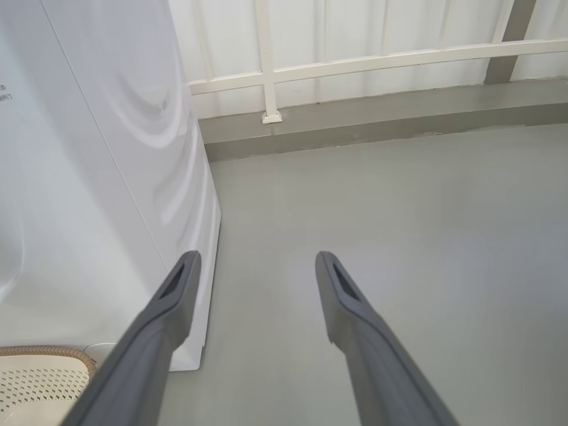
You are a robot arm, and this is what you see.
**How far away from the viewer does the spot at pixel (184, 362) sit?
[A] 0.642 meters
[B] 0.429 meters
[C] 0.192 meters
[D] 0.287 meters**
[B] 0.429 meters

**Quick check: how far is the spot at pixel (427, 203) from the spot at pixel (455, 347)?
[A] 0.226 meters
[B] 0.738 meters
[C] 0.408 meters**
[C] 0.408 meters

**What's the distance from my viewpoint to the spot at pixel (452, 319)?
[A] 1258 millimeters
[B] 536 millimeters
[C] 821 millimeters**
[B] 536 millimeters

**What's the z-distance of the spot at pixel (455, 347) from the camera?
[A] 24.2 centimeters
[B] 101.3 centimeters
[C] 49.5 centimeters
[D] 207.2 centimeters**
[C] 49.5 centimeters

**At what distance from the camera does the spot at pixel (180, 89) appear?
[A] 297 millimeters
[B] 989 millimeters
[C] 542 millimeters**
[C] 542 millimeters

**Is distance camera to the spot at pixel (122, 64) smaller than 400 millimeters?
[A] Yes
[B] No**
[A] Yes

